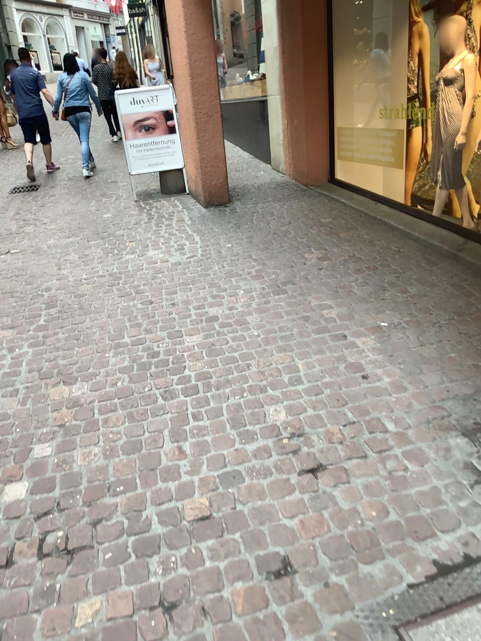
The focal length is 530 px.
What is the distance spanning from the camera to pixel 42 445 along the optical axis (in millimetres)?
2373

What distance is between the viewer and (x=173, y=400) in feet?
8.52

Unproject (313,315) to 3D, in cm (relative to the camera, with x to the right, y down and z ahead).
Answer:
(45, 1, 325)

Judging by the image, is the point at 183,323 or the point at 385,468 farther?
the point at 183,323

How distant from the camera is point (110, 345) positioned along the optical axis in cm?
315

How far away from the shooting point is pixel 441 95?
14.6 feet

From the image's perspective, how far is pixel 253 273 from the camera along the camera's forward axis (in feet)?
12.8

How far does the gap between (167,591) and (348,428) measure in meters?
1.01

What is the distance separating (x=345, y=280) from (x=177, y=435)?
1.81 m

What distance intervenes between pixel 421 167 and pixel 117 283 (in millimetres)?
2885

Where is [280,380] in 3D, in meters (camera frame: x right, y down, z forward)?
(0.21, 0.34, 2.67)

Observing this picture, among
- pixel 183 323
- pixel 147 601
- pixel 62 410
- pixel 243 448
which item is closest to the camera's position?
pixel 147 601

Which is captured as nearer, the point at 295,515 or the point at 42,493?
the point at 295,515

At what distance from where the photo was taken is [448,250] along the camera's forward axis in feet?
12.9

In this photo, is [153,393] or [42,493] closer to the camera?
[42,493]

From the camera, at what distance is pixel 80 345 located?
319 cm

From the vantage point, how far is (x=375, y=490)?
1.98m

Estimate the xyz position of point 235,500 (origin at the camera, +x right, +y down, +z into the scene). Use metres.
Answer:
(-0.01, 0.70, 1.99)

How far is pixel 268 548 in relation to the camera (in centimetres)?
179

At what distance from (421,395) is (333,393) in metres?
0.40

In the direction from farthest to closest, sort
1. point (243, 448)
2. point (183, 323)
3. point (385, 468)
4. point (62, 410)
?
point (183, 323) → point (62, 410) → point (243, 448) → point (385, 468)

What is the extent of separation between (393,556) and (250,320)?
1.76m

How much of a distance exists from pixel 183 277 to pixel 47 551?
2.36 metres
